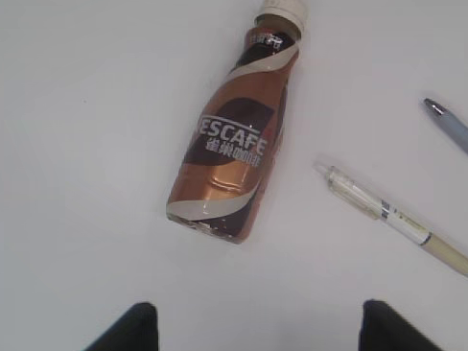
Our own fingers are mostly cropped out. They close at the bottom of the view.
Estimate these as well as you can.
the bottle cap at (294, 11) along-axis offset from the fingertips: 9.4 in
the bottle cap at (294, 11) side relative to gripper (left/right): right
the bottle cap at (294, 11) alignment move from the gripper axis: right by 1.0 in / up by 3.3 in
